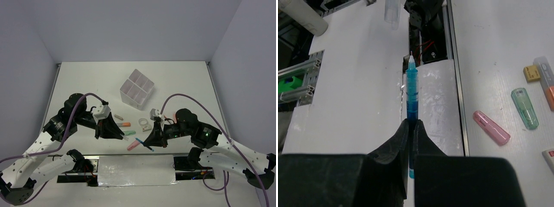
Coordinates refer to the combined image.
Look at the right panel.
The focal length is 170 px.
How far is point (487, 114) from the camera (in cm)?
36.4
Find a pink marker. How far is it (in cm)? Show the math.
Location: (492, 128)
Edges: (473, 113), (507, 142)
Size in the image = √((507 − 473)² + (142 − 113)²) = 45 px
Real size ≈ 8.6 cm
Depth = focal length × real size ÷ size in the image = 170 × 8.6 ÷ 45 = 32.5 cm
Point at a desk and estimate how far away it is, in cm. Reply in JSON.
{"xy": [493, 43], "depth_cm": 41.9}
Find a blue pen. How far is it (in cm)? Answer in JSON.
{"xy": [412, 88], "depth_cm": 13.1}
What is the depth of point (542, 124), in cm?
31.9
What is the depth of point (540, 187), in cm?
28.8
